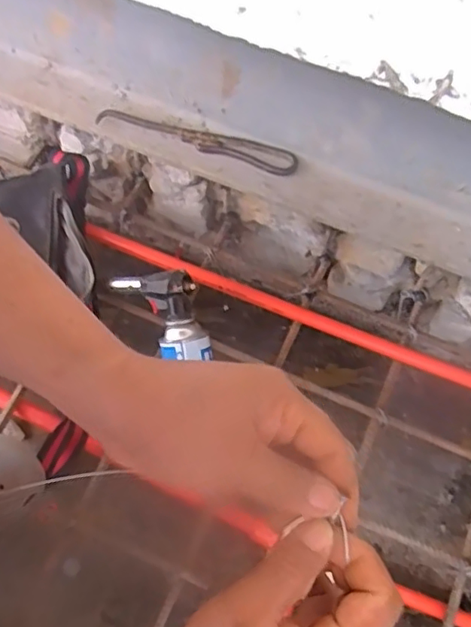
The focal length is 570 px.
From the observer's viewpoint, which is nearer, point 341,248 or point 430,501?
point 430,501

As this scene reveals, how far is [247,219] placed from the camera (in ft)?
3.02

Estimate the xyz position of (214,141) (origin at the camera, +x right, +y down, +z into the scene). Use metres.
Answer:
(-0.030, -0.220, 0.781)

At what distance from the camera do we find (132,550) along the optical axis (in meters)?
0.74

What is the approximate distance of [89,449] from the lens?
0.75m

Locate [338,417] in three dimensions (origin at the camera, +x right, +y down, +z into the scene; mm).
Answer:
(152, 159, 847)

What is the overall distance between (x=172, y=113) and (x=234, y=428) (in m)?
0.63

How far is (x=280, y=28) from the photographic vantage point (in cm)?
50.8

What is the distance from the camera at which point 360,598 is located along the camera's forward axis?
265 millimetres

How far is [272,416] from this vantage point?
286mm

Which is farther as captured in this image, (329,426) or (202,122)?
(202,122)

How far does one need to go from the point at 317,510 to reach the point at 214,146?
588 mm

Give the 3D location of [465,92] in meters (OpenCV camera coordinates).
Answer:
(0.182, -0.173, 0.490)

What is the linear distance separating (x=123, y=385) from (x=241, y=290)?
56.0 cm

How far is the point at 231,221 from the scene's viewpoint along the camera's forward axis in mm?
934

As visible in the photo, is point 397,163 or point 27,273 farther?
point 397,163

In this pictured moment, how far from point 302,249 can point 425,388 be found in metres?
0.29

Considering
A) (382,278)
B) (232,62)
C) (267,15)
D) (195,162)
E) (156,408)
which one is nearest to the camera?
(156,408)

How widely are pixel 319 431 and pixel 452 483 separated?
607mm

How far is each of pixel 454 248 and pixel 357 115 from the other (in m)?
0.20

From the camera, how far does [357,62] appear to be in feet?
1.66

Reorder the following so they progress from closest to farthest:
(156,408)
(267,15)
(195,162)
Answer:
(156,408)
(267,15)
(195,162)

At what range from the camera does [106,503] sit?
754 mm
